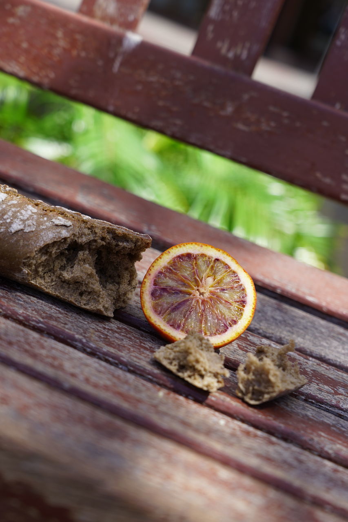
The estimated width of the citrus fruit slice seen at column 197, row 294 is 7.1 centimetres.
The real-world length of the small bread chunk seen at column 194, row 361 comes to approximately 3.9 centimetres.
